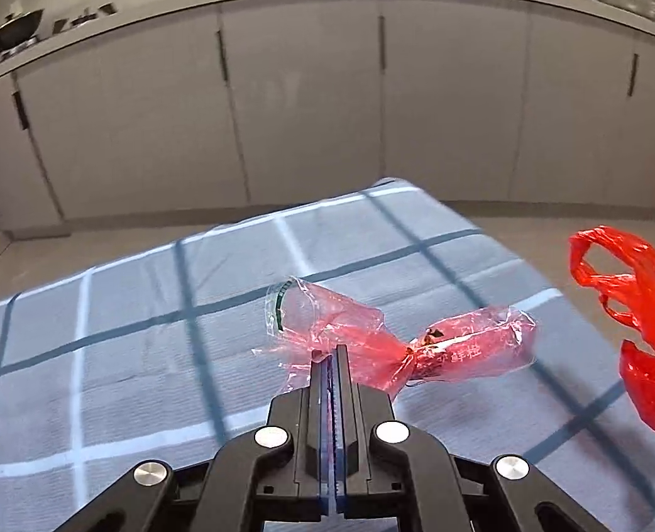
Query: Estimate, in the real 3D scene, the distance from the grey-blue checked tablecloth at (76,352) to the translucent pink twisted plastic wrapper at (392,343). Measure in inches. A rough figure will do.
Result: 11in
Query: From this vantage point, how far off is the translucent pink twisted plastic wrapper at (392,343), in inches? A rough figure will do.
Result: The camera is 6in from the translucent pink twisted plastic wrapper at (392,343).
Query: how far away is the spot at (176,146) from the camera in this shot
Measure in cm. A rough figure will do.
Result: Estimated at 111cm.
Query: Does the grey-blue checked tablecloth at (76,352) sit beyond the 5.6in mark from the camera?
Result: yes
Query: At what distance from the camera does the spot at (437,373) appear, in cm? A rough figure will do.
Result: The spot at (437,373) sits about 15cm away.
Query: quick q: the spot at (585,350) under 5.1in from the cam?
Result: no
